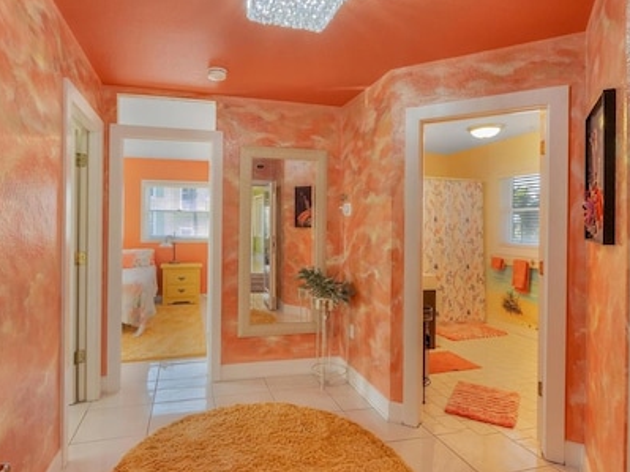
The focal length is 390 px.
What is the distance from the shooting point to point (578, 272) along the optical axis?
2242mm

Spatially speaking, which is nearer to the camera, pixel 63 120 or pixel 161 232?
pixel 63 120

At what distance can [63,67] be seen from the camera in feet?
6.58

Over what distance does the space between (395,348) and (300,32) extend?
2098 millimetres

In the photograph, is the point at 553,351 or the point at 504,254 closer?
the point at 553,351

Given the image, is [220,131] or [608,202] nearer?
[608,202]

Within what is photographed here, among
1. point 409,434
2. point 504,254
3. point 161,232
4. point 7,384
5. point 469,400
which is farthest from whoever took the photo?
point 161,232

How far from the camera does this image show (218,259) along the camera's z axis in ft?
10.9

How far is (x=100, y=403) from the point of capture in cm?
289

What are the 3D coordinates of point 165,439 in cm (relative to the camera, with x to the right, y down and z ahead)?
(-94, 126, 239)

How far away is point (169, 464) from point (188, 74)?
2.48 meters

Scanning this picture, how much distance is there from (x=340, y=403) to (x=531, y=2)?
2.76m

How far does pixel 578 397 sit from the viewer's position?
2272 millimetres

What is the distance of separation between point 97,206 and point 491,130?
12.7 feet

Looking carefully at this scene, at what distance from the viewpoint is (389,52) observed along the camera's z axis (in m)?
2.44

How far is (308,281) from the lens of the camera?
3388mm

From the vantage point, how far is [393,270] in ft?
9.04

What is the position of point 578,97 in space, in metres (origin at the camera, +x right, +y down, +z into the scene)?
(1.44, -0.77, 2.23)

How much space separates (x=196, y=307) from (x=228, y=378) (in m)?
2.83

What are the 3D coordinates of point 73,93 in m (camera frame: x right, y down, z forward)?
(-1.37, -0.80, 2.12)

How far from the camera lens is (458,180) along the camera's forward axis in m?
5.52

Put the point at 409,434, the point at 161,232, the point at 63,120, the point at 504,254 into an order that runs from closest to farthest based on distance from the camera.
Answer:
the point at 63,120 < the point at 409,434 < the point at 504,254 < the point at 161,232

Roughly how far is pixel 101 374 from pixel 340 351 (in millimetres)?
1988
